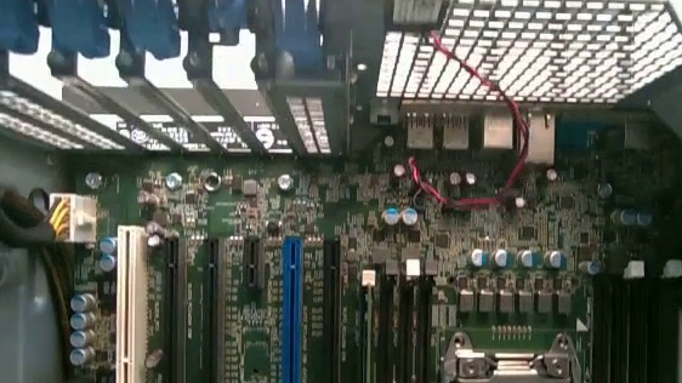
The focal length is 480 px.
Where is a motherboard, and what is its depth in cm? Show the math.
Position in the image: (288, 319)
Opposite edges: (72, 352), (591, 312)
Apparent size = √((591 − 72)² + (352 − 312)²) = 521 px
True size ≈ 27.3 cm
Depth = focal length × true size / apparent size = 480 × 27.3 / 521 = 25.2 cm
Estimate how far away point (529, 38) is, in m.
0.156
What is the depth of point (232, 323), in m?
0.253
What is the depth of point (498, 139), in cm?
22.7
